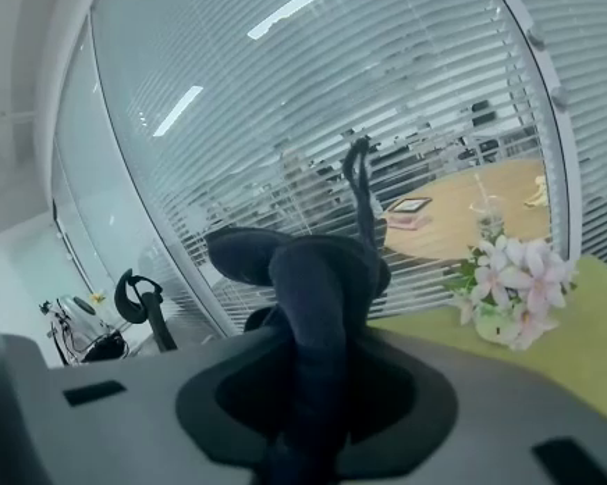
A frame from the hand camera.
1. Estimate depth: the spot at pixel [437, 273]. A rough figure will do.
375 mm.
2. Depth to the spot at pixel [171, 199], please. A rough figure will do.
603 mm.
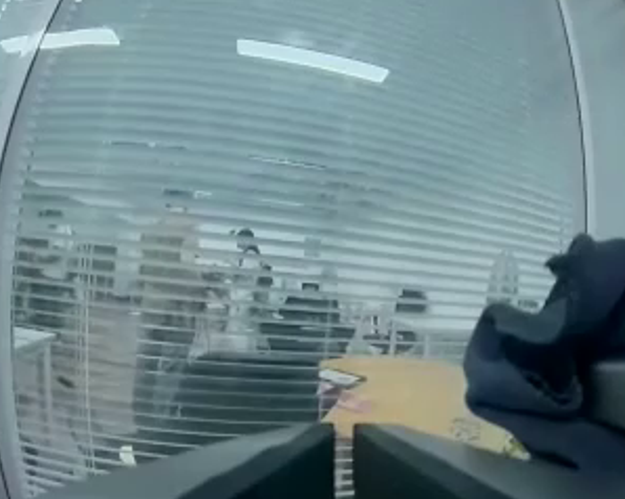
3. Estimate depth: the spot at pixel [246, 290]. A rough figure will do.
444 mm.
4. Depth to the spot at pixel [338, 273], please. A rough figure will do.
465 mm.
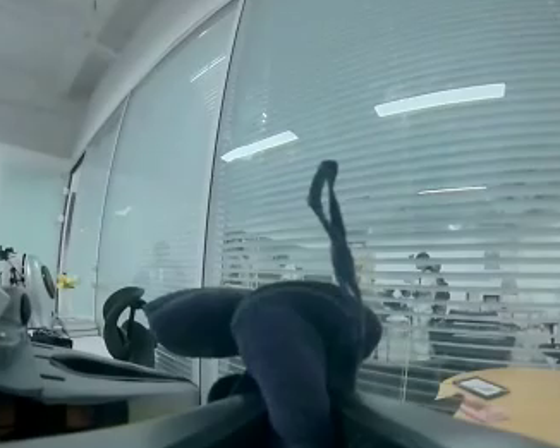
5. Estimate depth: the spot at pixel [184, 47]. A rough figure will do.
1232 mm.
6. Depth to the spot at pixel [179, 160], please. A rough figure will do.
930 mm.
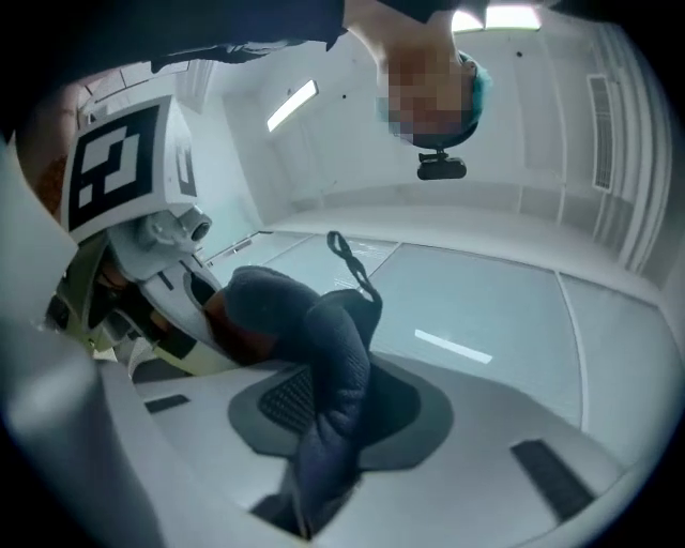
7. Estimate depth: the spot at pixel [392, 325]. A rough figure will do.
650 mm.
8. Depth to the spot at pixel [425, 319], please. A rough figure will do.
629 mm.
